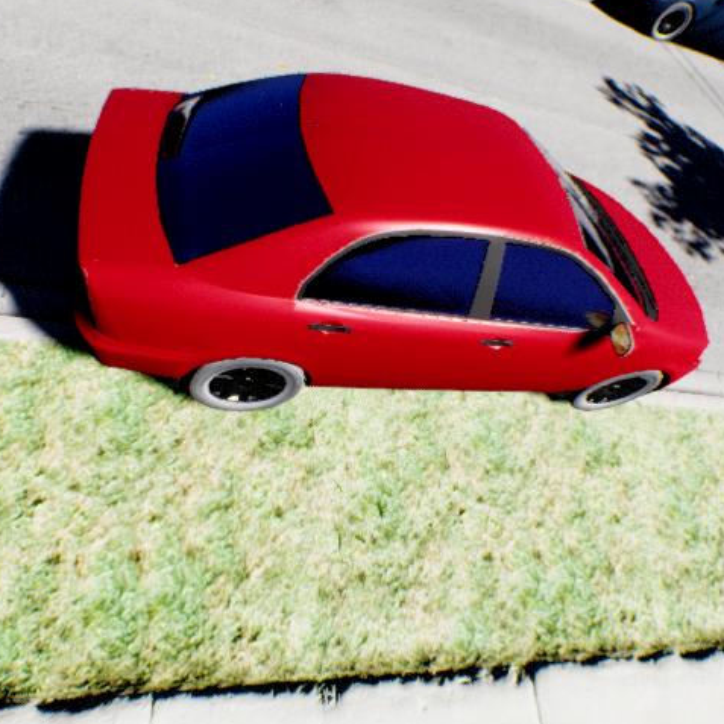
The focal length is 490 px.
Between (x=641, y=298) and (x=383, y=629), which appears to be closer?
(x=383, y=629)

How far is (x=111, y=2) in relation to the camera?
4.99 meters

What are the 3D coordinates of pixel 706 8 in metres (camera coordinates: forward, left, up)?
(9.26, -6.52, 6.72)

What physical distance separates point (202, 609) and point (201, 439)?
0.98 meters

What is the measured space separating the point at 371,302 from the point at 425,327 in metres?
0.38

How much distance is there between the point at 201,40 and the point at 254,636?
576 cm

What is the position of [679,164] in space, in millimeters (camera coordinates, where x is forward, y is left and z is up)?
(7480, -4800, 3006)

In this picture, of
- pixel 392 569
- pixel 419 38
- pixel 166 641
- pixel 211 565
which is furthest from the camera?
pixel 419 38

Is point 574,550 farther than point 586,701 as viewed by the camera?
Yes

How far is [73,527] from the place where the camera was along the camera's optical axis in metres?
2.68

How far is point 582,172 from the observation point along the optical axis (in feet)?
21.2

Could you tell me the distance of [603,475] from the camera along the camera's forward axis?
4094 millimetres

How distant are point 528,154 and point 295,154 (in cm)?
159

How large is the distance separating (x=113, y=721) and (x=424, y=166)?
3243 millimetres

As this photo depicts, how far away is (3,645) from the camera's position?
237cm

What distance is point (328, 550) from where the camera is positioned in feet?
10.2

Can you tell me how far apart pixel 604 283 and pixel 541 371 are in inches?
28.6

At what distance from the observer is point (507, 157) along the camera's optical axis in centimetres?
299

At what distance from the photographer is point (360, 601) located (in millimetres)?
3020

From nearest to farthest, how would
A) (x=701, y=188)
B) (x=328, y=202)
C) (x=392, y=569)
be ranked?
(x=328, y=202) → (x=392, y=569) → (x=701, y=188)

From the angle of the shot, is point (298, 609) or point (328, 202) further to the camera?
point (298, 609)

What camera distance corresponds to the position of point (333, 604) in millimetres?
2960

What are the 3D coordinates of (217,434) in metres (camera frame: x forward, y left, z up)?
(3.19, 0.96, -0.48)
